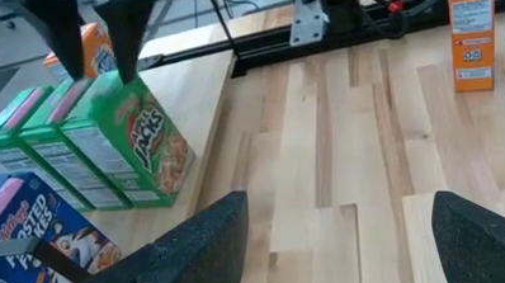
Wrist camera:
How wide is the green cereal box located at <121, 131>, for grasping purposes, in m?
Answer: 0.081 metres.
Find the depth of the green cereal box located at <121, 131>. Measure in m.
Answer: 0.359 metres.
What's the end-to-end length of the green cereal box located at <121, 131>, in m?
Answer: 0.130 metres.
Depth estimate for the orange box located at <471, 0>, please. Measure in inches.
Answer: 15.6 inches.
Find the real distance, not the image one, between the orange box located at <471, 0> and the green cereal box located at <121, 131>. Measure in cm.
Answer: 34.8 centimetres.
